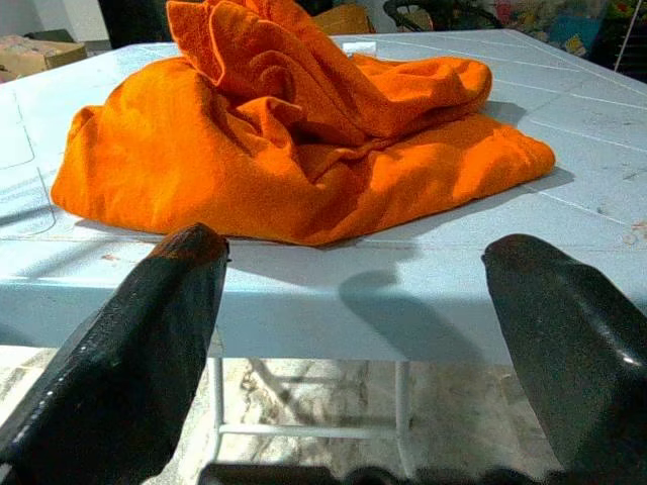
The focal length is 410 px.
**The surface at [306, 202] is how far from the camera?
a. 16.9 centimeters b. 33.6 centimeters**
a

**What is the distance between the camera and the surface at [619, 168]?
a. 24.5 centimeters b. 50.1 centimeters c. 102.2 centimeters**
a

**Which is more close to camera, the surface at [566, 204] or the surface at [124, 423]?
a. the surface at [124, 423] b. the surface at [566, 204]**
a

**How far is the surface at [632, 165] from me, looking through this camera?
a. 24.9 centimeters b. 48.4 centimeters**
a

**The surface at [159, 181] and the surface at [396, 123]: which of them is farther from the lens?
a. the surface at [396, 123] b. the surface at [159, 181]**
a

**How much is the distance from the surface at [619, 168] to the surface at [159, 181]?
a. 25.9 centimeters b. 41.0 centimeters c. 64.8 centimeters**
a

